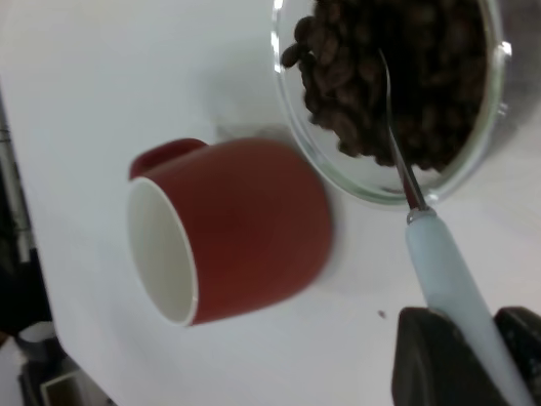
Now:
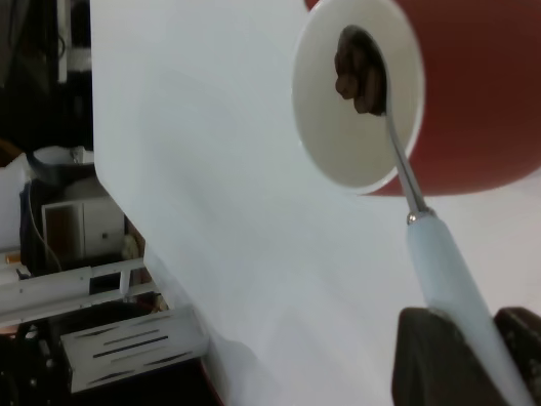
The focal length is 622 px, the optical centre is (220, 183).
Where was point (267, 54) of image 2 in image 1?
hidden
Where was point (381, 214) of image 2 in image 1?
[257, 329]
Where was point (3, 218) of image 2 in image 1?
out of view
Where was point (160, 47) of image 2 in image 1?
[80, 220]
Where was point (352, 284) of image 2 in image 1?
[258, 396]
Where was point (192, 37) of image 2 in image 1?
[100, 208]
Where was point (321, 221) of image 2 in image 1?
[223, 346]
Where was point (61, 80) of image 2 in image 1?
[24, 260]
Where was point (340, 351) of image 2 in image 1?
out of view
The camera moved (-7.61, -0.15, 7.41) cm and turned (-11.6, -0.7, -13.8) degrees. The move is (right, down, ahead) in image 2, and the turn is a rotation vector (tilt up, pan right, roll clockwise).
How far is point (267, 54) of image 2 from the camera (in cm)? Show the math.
Match in image 1: hidden, so can't triangulate
Estimated depth ~ 44.6 cm
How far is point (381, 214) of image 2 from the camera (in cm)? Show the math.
Match in image 1: (257, 329)
Lens distortion: small
Without the rotation = (257, 329) rotated by (11.6, 0.7, 13.8) degrees = (243, 207)
Parallax in x = 243 - 381 = -138 px
Pixels from centre = 243 - 220 = 23 px
Depth = (focal length * move right - pixels from centre * move ahead) / parallax = (622 * (-7.61) - 23 * 7.41) / (-138) = (-4733.42 - 170.43) / (-138) = -4903.85 / (-138) = 35.5 cm
